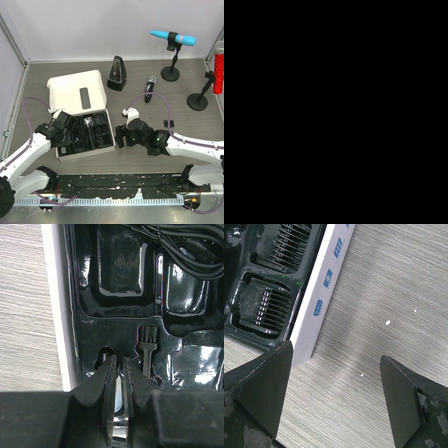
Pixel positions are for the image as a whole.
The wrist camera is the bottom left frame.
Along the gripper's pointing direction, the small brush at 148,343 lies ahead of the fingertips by 0.6 centimetres.
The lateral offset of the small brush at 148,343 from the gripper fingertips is 2.1 centimetres right.
